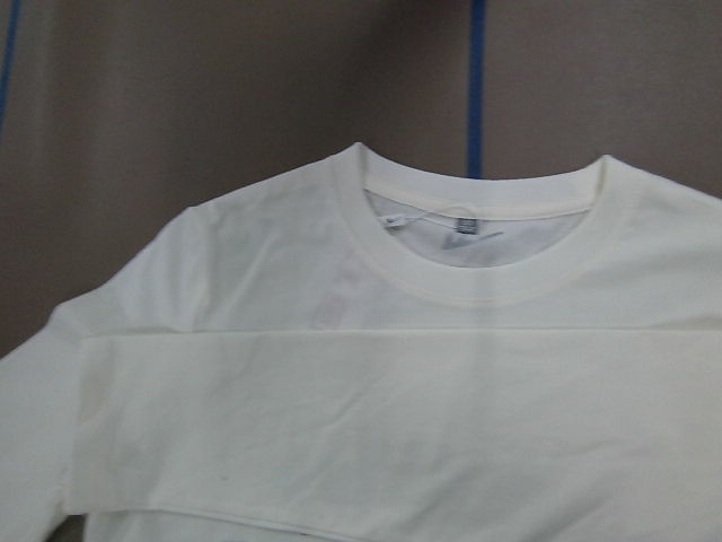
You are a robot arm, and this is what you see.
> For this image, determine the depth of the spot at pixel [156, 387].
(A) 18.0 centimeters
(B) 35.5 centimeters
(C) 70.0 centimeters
(B)
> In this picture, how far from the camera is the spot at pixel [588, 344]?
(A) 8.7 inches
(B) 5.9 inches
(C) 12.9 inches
(C)
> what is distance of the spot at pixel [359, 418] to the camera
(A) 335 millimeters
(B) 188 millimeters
(A)
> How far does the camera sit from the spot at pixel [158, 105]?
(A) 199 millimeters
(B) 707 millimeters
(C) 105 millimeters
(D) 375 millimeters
(D)
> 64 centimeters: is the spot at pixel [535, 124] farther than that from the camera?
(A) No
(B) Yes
(A)
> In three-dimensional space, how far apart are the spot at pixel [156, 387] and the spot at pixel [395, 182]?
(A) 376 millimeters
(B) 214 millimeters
(B)
